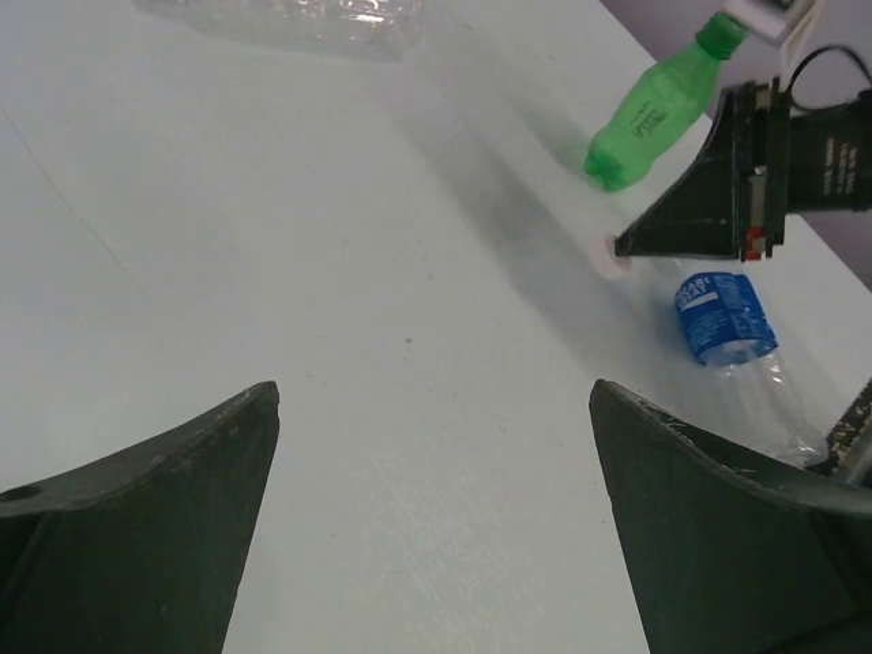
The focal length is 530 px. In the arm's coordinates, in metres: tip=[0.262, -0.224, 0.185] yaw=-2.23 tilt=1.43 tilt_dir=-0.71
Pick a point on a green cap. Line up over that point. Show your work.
Green cap: at (722, 34)
Going straight down, the gripper lands at: (330, 518)
Error right in the picture ≈ 0.226 m
Error up in the picture ≈ 0.326 m
Picture right, in the arm's axes = (cos(yaw), sin(yaw)) = (cos(-2.23), sin(-2.23)) = (-0.612, -0.790)
Picture up, in the arm's axes = (-sin(yaw), cos(yaw)) = (0.790, -0.612)
Move = error right × picture right + error up × picture up = 0.226 × (-0.612, -0.790) + 0.326 × (0.790, -0.612) = (0.119, -0.378) m
Target = tip + move = (0.262, -0.224) + (0.119, -0.378) = (0.381, -0.602) m
Length of the move = √(0.119² + (-0.378)²) = 0.396 m
Lined up to begin with (within 0.02 m)? 0.396 ≥ 0.02, so no
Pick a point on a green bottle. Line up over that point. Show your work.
Green bottle: at (671, 96)
Going straight down, the gripper lands at: (330, 518)
Error right in the picture ≈ 0.218 m
Error up in the picture ≈ 0.317 m
Picture right, in the arm's axes = (cos(yaw), sin(yaw)) = (cos(-2.23), sin(-2.23)) = (-0.612, -0.790)
Picture up, in the arm's axes = (-sin(yaw), cos(yaw)) = (0.790, -0.612)
Move = error right × picture right + error up × picture up = 0.218 × (-0.612, -0.790) + 0.317 × (0.790, -0.612) = (0.117, -0.366) m
Target = tip + move = (0.262, -0.224) + (0.117, -0.366) = (0.379, -0.590) m
Length of the move = √(0.117² + (-0.366)²) = 0.384 m
Lined up to begin with (within 0.02 m)? 0.384 ≥ 0.02, so no
